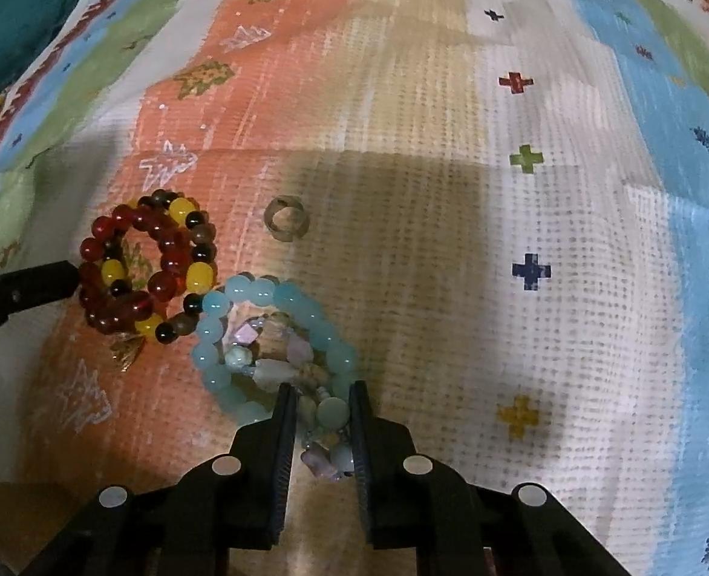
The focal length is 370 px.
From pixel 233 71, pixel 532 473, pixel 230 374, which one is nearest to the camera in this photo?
pixel 532 473

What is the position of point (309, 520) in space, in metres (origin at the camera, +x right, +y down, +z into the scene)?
(-0.015, 0.084, 0.115)

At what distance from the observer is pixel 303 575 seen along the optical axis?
107 millimetres

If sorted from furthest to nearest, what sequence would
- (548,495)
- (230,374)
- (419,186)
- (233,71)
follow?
1. (233,71)
2. (419,186)
3. (230,374)
4. (548,495)

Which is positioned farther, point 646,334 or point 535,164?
point 535,164

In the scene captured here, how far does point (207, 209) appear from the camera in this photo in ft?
0.55

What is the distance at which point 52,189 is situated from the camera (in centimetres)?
19.6

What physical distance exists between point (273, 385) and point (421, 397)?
0.178 feet

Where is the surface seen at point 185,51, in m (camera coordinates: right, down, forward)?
(-0.131, -0.194, 0.233)

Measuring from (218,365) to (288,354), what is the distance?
1.17 inches

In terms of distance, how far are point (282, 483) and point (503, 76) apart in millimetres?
220

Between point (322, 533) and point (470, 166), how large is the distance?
16.4 cm

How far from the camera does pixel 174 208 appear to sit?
6.49 inches

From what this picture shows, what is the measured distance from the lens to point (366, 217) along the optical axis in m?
0.16

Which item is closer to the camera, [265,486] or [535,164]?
[265,486]

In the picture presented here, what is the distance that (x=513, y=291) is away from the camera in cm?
13.6

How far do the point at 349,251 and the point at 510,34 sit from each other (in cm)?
20.5

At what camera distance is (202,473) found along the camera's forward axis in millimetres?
70

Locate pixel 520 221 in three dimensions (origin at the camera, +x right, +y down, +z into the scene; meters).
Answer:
(0.071, -0.029, 0.146)

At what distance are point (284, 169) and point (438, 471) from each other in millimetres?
147

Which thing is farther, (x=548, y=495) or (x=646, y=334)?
(x=646, y=334)

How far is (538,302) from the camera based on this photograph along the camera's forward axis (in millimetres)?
132

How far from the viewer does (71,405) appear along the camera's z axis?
13.8cm
